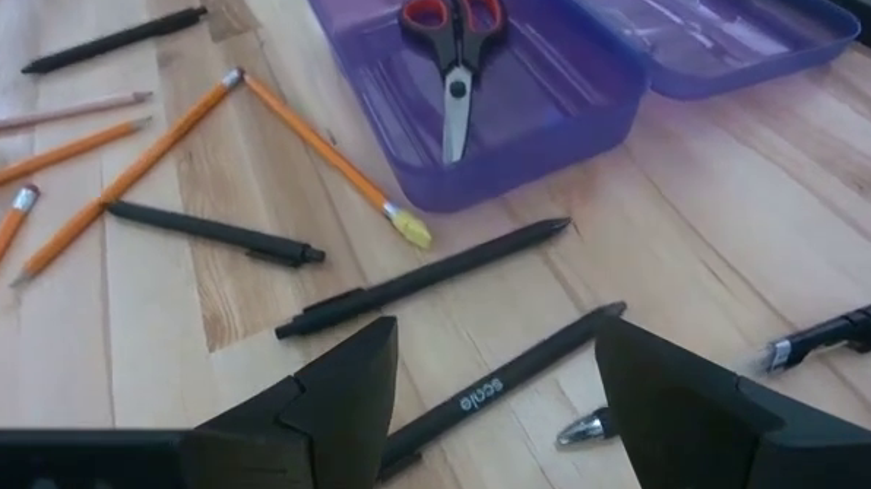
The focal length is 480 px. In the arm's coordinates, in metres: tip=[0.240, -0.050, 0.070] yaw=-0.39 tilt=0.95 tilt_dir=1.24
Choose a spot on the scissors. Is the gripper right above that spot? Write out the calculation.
Scissors: at (440, 24)
Going straight down, the gripper lands at: (504, 429)
Offset right in the image ~ -0.028 m
Offset up in the image ~ 0.271 m
Image right, in the arm's axes = (cos(yaw), sin(yaw)) = (cos(-0.39), sin(-0.39)) = (0.925, -0.380)
Image up, in the arm's axes = (-sin(yaw), cos(yaw)) = (0.380, 0.925)
Move = offset right * image right + offset up * image up = -0.028 * (0.925, -0.380) + 0.271 * (0.380, 0.925) = (0.077, 0.261) m
New position = tip + move = (0.240, -0.050) + (0.077, 0.261) = (0.317, 0.211) m
Distance to move = sqrt(0.077**2 + 0.261**2) = 0.272 m
Lined up (within 0.02 m)? 0.272 >= 0.02, so no
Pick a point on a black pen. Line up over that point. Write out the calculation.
Black pen: at (329, 313)
Going straight down, the gripper lands at: (504, 429)
Offset right in the image ~ -0.075 m
Offset up in the image ~ 0.050 m
Image right, in the arm's axes = (cos(yaw), sin(yaw)) = (cos(-0.39), sin(-0.39)) = (0.925, -0.380)
Image up, in the arm's axes = (-sin(yaw), cos(yaw)) = (0.380, 0.925)
Move = offset right * image right + offset up * image up = -0.075 * (0.925, -0.380) + 0.050 * (0.380, 0.925) = (-0.050, 0.075) m
New position = tip + move = (0.240, -0.050) + (-0.050, 0.075) = (0.190, 0.025) m
Distance to move = sqrt((-0.050)**2 + 0.075**2) = 0.090 m
Lined up before the move (within 0.02 m)? 0.090 >= 0.02, so no
